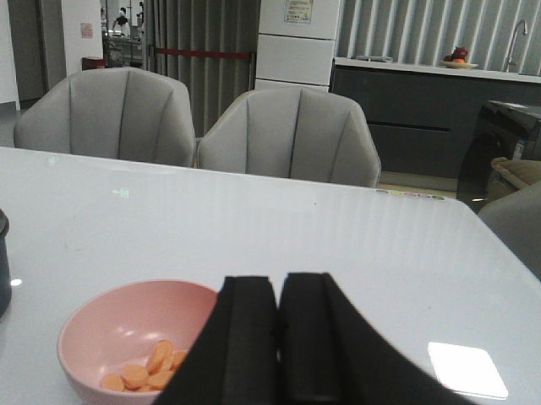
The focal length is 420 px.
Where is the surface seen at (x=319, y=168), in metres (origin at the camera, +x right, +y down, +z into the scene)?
(0.143, -0.068, 1.144)

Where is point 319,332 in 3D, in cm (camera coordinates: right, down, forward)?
(1.1, 3.1, 9.3)

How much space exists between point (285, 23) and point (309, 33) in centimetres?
19.7

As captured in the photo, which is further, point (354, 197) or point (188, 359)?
point (354, 197)

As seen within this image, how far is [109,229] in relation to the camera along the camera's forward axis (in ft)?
1.980

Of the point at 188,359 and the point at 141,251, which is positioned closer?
the point at 188,359

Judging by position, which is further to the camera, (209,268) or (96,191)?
(96,191)

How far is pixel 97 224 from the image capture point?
615 millimetres

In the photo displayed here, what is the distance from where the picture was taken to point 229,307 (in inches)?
3.83

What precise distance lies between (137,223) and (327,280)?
55.8cm

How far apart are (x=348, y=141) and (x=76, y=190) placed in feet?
2.180

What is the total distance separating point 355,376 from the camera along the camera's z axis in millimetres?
73

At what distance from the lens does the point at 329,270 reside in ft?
1.788

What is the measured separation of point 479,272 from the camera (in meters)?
0.581

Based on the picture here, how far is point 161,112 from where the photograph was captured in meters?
1.170

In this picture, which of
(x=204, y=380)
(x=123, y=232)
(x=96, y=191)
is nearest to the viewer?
(x=204, y=380)

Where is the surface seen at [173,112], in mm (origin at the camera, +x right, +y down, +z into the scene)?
(-259, -221, 1145)

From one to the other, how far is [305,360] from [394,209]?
72.8 cm

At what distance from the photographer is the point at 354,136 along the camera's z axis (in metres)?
1.075

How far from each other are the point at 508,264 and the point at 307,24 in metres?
2.800

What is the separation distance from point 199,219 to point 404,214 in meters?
0.368

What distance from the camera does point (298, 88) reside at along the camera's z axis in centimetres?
121.1

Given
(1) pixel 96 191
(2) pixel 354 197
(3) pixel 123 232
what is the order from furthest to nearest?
1. (2) pixel 354 197
2. (1) pixel 96 191
3. (3) pixel 123 232
